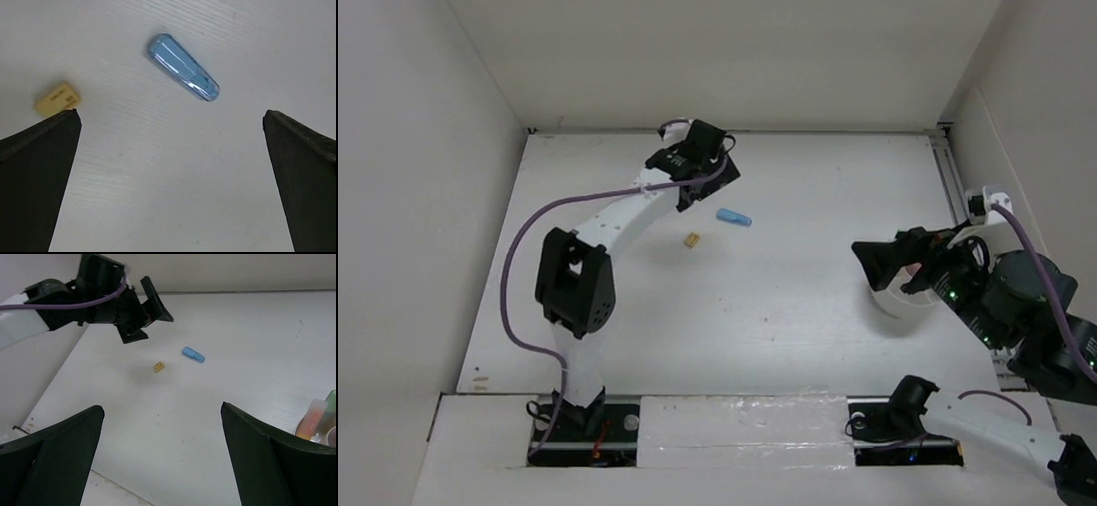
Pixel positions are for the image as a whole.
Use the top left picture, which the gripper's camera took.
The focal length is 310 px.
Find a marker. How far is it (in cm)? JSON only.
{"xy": [183, 69], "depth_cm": 28.6}
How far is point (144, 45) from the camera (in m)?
0.282
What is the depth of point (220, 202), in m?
0.349
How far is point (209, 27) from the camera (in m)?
0.301
